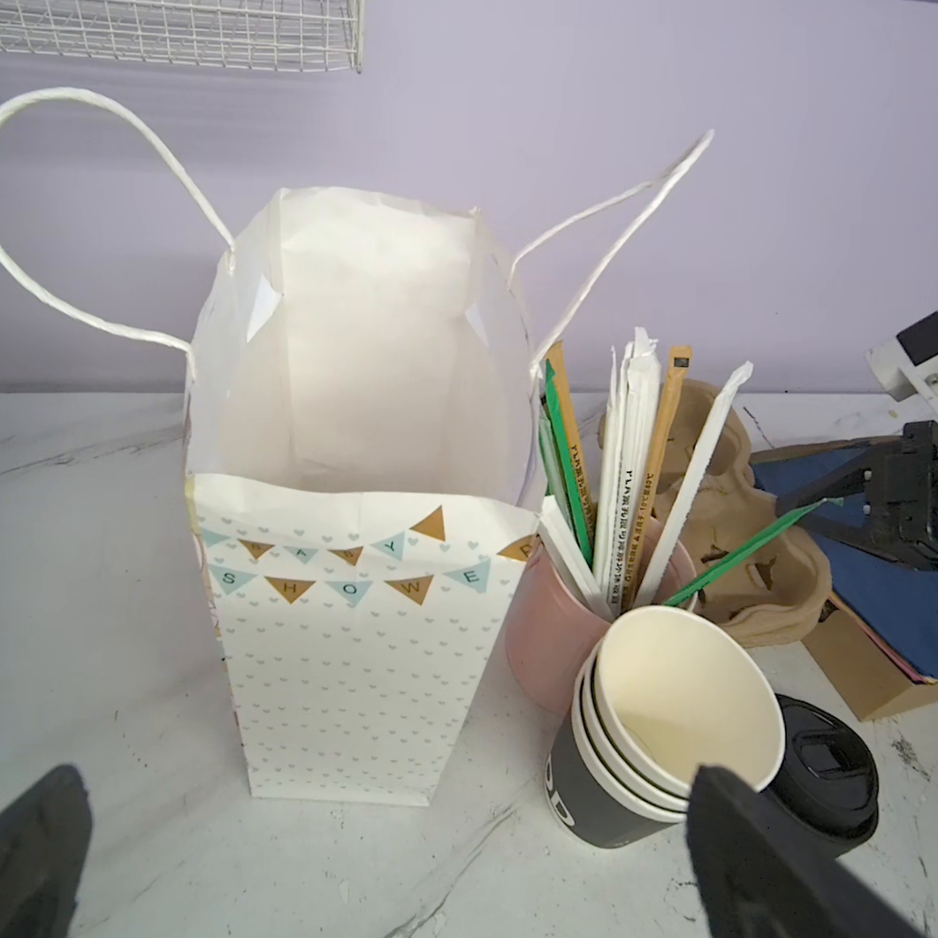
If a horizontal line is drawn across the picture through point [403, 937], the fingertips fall above it.
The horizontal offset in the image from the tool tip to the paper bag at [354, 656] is 2 centimeters left.
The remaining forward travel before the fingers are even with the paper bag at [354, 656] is 13 centimeters.
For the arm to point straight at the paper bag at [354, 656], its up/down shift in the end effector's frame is 9 centimeters down.
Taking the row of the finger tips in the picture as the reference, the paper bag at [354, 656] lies above it.
